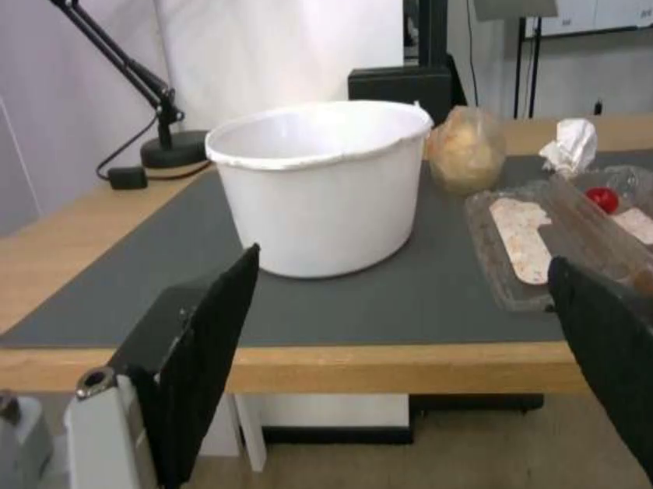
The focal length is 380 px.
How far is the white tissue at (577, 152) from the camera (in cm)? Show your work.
True size ≈ 5.4 cm
Edge pixels: (555, 138), (590, 160)
Size in pixels = sqrt((590 - 555)^2 + (160 - 138)^2) = 41 px
Distance from the camera = focal length * true size / size in pixels = 380 * 5.4 / 41 = 50.0 cm
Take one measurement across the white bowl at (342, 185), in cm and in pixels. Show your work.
True size ≈ 17.3 cm
Edge pixels: (228, 205), (419, 173)
Size in pixels = sqrt((419 - 228)^2 + (205 - 173)^2) = 194 px
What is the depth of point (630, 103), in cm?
311.7
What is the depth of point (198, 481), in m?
1.195
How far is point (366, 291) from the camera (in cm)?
32.6
